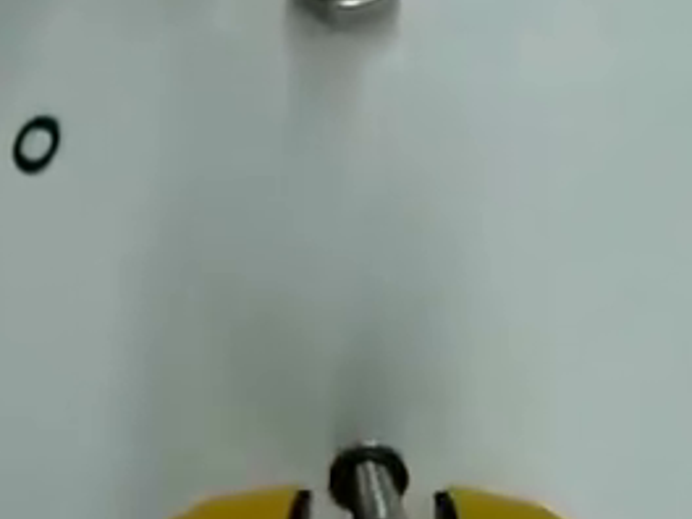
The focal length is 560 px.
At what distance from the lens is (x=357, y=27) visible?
0.163 metres

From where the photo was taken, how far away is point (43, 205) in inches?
5.96

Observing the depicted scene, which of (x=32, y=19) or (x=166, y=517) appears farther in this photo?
(x=32, y=19)

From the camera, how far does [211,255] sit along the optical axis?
149mm

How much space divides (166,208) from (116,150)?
0.026 meters

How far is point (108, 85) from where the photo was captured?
159 mm

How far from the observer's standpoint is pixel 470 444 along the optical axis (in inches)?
5.55

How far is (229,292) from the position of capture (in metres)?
0.147

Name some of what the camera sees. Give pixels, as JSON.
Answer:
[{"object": "small bolt", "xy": [370, 494]}]

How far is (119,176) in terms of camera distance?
0.153 metres

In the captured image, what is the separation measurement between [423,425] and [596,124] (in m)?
0.105

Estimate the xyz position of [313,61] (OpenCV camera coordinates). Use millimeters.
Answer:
(-10, -60, 160)

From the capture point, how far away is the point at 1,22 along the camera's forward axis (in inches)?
6.47

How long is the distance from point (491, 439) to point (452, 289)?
1.66 inches

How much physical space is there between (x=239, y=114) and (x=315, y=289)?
56 millimetres

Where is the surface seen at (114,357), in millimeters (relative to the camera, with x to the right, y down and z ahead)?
(-64, 27, 144)

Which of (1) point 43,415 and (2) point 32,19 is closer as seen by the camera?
(1) point 43,415

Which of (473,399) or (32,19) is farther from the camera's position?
(32,19)
